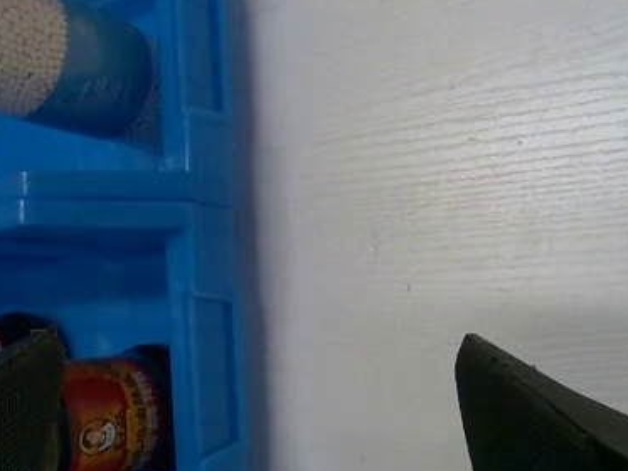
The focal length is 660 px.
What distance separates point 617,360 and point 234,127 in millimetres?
208

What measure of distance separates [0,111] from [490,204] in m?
0.21

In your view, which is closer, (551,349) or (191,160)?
(551,349)

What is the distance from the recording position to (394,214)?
295 millimetres

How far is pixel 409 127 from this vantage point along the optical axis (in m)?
0.29

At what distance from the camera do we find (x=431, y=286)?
28.4cm

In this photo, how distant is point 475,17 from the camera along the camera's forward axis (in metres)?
0.28

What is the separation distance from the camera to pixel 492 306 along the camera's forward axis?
271 mm

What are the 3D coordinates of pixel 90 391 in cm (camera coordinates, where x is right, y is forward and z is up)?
(-9.3, 26.6, -6.5)

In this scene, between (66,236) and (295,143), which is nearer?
(66,236)

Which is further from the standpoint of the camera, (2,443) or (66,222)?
(66,222)

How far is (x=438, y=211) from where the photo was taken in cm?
28.6

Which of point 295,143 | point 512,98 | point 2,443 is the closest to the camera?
point 2,443

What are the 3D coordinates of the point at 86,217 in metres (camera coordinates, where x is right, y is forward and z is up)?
(-0.091, 0.261, 0.007)

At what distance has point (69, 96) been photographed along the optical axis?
0.925 ft

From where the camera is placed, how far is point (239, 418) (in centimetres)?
29.5

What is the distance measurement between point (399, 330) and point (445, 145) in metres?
0.08

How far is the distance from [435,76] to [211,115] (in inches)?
3.97

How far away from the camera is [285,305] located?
31.9cm

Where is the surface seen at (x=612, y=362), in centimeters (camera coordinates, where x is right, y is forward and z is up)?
(11.1, 24.7, -4.7)

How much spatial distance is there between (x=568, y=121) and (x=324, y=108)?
0.11 meters

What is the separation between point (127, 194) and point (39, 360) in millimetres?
146

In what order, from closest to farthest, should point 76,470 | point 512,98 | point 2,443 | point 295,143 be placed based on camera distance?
point 2,443 → point 76,470 → point 512,98 → point 295,143
